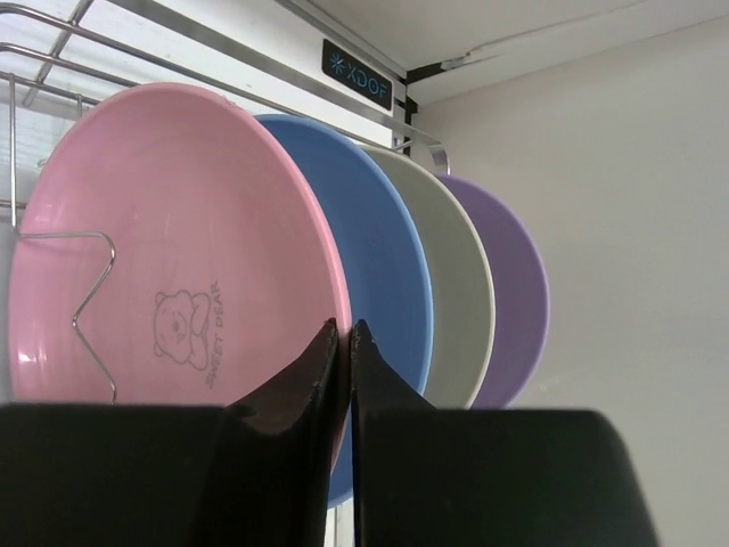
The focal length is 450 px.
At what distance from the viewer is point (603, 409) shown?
17.45 inches

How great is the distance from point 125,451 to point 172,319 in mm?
179

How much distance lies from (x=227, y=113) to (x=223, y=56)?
0.209m

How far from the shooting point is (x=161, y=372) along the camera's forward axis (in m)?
0.199

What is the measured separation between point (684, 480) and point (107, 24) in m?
0.574

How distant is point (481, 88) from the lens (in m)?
0.538

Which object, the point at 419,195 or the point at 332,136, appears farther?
the point at 419,195

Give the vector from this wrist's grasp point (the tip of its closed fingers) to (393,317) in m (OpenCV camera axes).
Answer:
(0.019, 0.000, 0.046)

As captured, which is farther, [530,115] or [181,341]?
[530,115]

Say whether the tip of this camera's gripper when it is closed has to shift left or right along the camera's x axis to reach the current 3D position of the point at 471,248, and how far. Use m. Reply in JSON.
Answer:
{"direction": "right", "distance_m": 0.063}

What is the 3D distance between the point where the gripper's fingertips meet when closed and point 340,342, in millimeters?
25

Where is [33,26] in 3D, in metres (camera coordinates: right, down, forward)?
(-0.180, -0.138, 0.240)

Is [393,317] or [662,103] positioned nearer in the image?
[393,317]

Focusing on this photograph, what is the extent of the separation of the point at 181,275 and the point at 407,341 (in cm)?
10.2

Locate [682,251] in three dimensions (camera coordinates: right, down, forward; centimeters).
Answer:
(29.3, -2.7, 40.6)

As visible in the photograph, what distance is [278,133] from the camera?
210 millimetres

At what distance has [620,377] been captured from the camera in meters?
0.435

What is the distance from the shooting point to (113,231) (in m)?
0.209

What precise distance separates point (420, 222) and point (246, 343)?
0.422 ft

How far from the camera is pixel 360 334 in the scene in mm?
125

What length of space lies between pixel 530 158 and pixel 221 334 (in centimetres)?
43.1

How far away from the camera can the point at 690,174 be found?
1.328ft

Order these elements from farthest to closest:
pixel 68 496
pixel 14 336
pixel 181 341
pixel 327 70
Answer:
pixel 327 70 > pixel 14 336 > pixel 181 341 > pixel 68 496

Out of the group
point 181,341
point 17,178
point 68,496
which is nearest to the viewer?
point 68,496

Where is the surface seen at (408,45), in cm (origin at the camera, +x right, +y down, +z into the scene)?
(4.8, -25.8, 48.6)

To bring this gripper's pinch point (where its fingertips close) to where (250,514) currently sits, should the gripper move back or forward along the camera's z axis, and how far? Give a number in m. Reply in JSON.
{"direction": "back", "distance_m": 0.107}

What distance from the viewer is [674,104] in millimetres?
414
